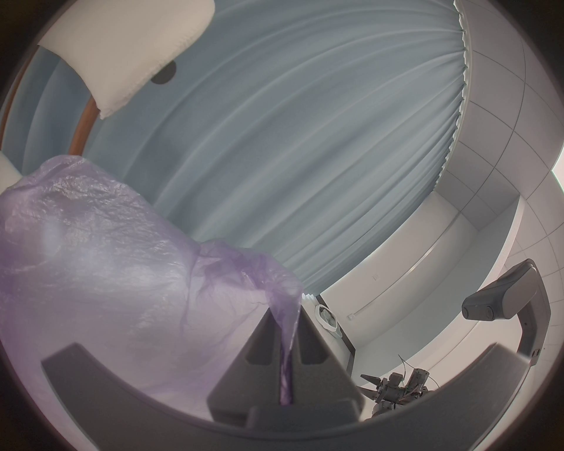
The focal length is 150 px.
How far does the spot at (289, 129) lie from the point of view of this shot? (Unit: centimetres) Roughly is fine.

38 centimetres.

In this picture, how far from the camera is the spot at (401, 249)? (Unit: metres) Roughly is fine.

1.84 metres.

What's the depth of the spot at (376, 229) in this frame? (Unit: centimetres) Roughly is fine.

135 centimetres.

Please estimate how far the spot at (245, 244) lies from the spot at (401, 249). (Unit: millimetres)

2252 millimetres.

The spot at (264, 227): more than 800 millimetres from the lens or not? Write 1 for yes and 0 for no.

0

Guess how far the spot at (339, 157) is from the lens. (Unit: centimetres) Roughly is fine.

52 centimetres.

